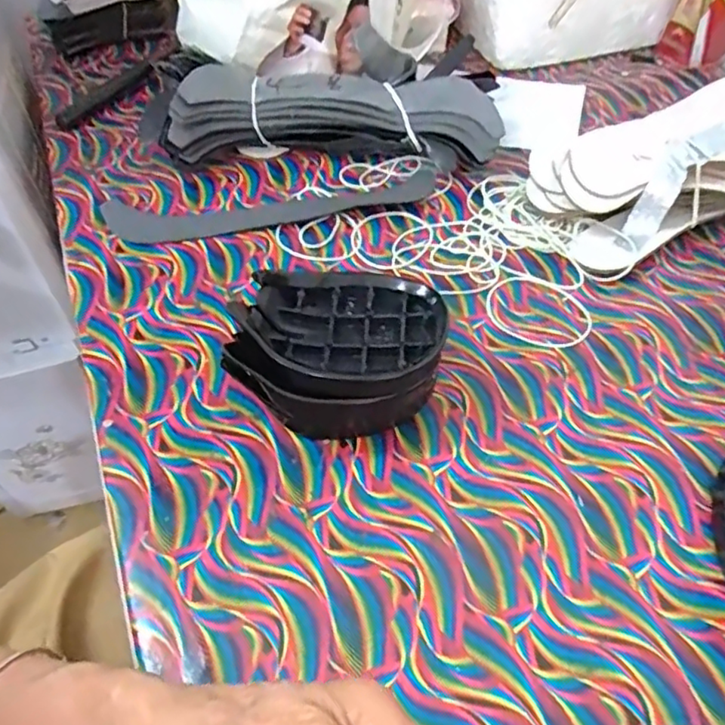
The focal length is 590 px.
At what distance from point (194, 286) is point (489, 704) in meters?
0.356

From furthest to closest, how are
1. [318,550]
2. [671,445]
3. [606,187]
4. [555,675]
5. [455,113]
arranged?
1. [455,113]
2. [606,187]
3. [671,445]
4. [318,550]
5. [555,675]

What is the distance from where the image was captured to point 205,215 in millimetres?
536

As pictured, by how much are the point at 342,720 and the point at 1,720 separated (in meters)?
0.158

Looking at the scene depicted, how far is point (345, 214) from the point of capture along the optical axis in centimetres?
53.5

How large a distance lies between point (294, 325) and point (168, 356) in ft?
0.412

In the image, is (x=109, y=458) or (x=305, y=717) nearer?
(x=305, y=717)

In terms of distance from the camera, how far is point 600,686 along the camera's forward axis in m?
0.307

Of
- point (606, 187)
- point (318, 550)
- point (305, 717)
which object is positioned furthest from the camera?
point (606, 187)

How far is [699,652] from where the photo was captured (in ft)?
1.042

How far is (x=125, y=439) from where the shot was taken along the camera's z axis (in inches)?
15.61

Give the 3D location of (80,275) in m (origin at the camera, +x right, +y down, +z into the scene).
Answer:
(-0.230, -0.071, 0.484)

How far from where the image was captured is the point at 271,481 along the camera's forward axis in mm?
376

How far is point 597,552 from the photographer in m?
0.351

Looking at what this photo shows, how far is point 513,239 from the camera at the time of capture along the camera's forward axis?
52.1cm

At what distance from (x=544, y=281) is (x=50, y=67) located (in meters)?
0.664

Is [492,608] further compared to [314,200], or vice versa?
[314,200]

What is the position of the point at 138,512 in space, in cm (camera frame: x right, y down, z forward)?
(-13.6, 9.1, 36.0)

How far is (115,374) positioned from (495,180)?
0.389m

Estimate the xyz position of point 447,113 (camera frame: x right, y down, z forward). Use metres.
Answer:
(0.080, -0.235, 0.560)

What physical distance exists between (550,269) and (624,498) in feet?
0.685

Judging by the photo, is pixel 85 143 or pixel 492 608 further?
pixel 85 143

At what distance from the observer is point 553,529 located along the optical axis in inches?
14.20
